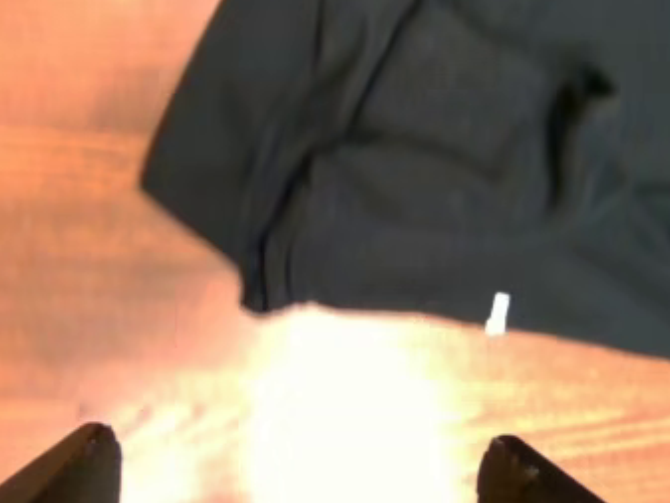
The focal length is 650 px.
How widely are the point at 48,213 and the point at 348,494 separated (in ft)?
0.838

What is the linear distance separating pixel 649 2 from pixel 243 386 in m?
0.333

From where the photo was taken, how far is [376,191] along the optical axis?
1.255 ft

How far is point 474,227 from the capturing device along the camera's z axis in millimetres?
396

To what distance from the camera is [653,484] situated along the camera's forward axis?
452 millimetres

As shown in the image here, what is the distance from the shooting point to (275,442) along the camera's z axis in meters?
0.409

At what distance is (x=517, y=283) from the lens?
16.02 inches

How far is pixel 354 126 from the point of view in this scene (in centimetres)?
37.4

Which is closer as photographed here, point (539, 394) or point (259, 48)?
point (259, 48)

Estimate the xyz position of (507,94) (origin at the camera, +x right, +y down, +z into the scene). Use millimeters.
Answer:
(101, -93, 382)

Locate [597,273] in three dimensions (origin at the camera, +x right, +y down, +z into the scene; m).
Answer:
(0.164, 0.013, 0.413)

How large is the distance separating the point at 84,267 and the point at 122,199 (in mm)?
46

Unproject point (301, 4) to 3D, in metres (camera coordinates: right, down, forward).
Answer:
(-0.019, -0.138, 0.355)

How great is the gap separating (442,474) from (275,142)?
9.45 inches

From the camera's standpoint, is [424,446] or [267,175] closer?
[267,175]

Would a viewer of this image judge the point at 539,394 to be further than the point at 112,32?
Yes

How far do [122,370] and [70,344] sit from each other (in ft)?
0.112

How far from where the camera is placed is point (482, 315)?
408 mm

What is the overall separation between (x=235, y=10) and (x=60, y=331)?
8.31 inches

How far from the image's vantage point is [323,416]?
1.342 feet

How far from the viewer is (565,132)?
391 mm
